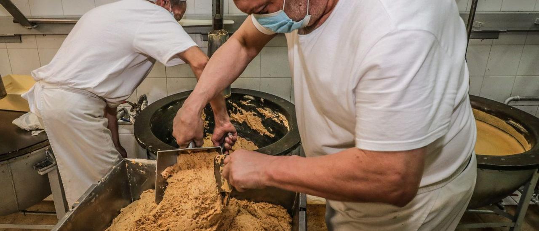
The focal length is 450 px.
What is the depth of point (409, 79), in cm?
85.3
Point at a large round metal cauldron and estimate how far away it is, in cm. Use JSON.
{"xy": [167, 109], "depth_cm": 198.6}
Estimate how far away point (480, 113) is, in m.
2.086
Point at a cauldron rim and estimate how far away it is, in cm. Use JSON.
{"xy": [269, 149], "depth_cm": 164.0}
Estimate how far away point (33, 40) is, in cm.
222.1
